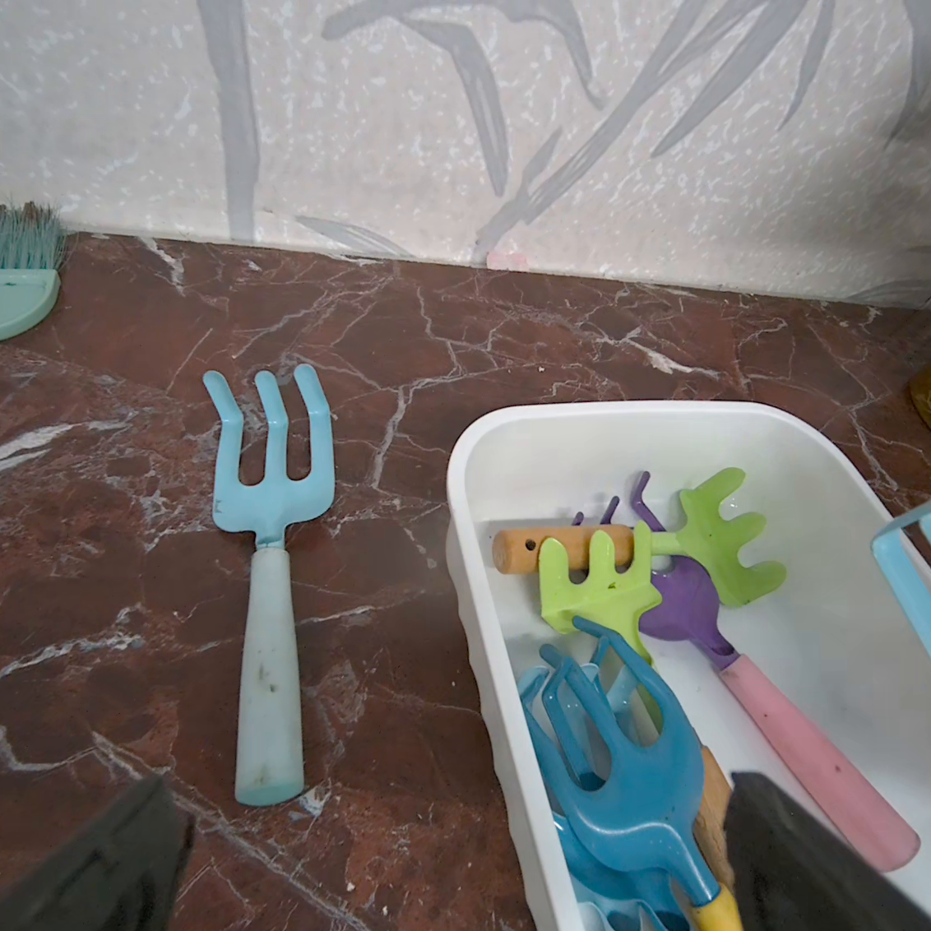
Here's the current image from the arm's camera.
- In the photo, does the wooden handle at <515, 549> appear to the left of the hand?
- No.
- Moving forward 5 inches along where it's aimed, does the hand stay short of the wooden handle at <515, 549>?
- Yes.
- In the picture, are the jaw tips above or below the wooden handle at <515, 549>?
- Below.
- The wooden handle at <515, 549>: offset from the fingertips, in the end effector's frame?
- 1.3 inches to the right, 2.6 inches down, 7.0 inches forward.
